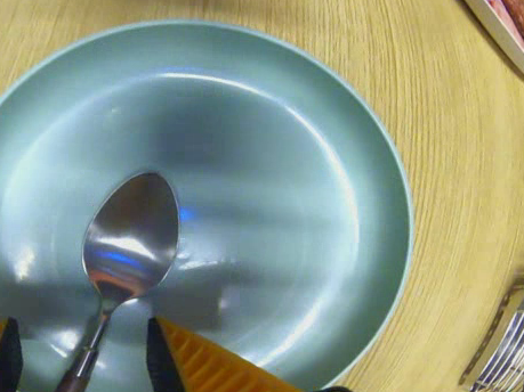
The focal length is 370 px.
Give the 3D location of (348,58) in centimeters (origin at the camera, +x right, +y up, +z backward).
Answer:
(6.0, 8.8, -20.9)

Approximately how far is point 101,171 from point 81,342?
0.305 feet

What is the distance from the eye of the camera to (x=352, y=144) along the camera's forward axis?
18.0 centimetres

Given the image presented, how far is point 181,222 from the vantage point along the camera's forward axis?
0.17 meters

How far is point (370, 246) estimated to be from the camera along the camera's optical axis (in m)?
0.18

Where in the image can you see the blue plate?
(327, 127)

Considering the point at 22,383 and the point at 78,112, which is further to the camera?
the point at 78,112

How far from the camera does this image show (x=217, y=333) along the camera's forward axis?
17.0 cm

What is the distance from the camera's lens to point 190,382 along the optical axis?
0.330 ft

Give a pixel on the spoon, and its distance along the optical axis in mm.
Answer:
(112, 286), 149 mm

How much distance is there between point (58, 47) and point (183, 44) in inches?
2.91

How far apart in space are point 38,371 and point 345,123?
7.52 inches

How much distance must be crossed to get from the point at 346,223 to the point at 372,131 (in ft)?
0.17

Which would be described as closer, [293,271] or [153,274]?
[153,274]

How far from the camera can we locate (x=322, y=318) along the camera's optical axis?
181 millimetres

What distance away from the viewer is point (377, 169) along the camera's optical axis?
17.8cm

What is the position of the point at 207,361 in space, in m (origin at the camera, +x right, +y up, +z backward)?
(-0.013, -0.063, -0.115)

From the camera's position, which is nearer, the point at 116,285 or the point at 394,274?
the point at 116,285

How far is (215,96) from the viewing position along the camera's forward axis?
170 mm
